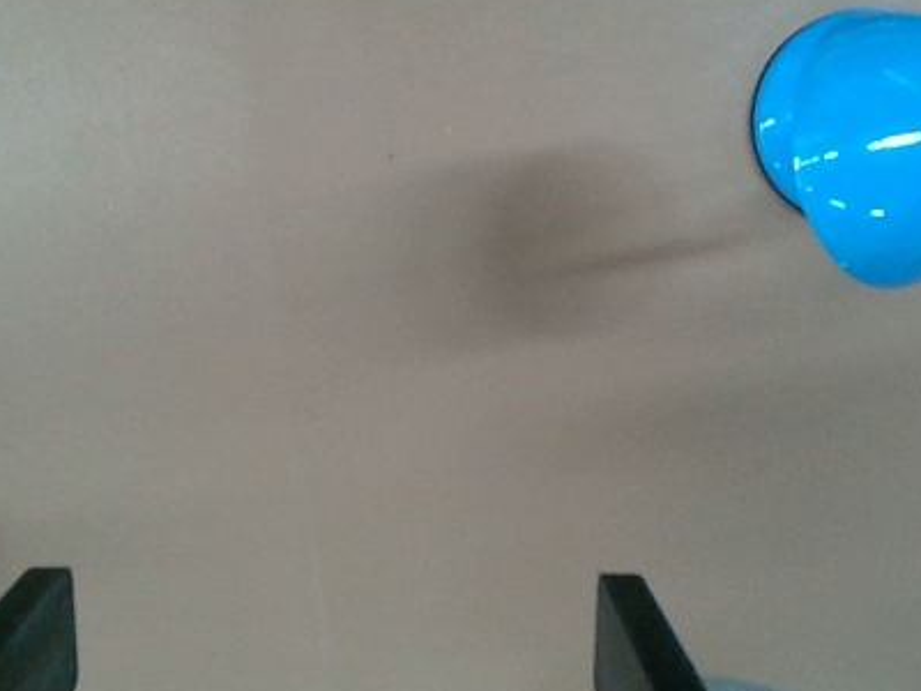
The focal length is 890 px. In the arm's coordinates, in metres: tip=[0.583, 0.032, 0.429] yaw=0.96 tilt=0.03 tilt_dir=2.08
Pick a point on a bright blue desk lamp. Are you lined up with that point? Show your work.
Bright blue desk lamp: at (903, 160)
Spot straight below the gripper: (372, 297)
Error right in the picture ≈ 0.214 m
Error up in the picture ≈ 0.081 m
Picture right, in the arm's axes = (cos(yaw), sin(yaw)) = (cos(0.96), sin(0.96)) = (0.574, 0.819)
Picture up, in the arm's axes = (-sin(yaw), cos(yaw)) = (-0.819, 0.574)
Move = error right * picture right + error up * picture up = 0.214 * (0.574, 0.819) + 0.081 * (-0.819, 0.574) = (0.056, 0.222) m
Target = tip + move = (0.583, 0.032) + (0.056, 0.222) = (0.639, 0.254) m
Length of the move = sqrt(0.056^2 + 0.222^2) = 0.229 m
Lined up (within 0.02 m)? 0.229 >= 0.02, so no
